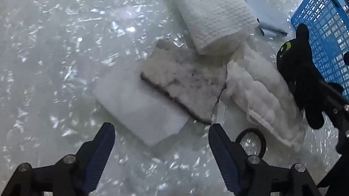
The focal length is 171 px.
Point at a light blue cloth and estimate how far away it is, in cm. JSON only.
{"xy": [269, 15], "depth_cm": 26.3}
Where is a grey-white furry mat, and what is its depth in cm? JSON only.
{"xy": [186, 76], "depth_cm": 19.0}
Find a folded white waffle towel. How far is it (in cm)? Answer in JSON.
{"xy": [211, 12], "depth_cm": 19.1}
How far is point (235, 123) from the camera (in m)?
0.186
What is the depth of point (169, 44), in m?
0.211
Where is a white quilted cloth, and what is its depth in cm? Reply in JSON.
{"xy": [261, 94], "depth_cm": 17.9}
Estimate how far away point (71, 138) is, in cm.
16.3
